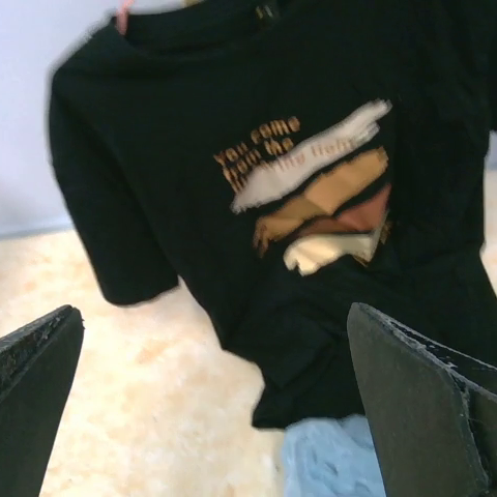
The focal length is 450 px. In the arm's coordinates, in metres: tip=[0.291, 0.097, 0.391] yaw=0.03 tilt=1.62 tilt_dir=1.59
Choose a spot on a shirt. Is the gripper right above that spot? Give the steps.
Shirt: at (213, 316)
Going straight down, the gripper lands: below the picture
Gap right in the picture ~ -0.084 m
Gap up in the picture ~ 0.224 m
Picture right, in the arm's axes = (cos(yaw), sin(yaw)) = (cos(0.03), sin(0.03)) = (1.000, 0.030)
Picture up, in the arm's axes = (-sin(yaw), cos(yaw)) = (-0.030, 1.000)
Move = gap right * picture right + gap up * picture up = -0.084 * (1.000, 0.030) + 0.224 * (-0.030, 1.000) = (-0.091, 0.221) m
Target = tip + move = (0.291, 0.097) + (-0.091, 0.221) = (0.200, 0.318) m
Distance to move = sqrt((-0.091)**2 + 0.221**2) = 0.239 m
Lined up (within 0.02 m)? 0.239 >= 0.02, so no
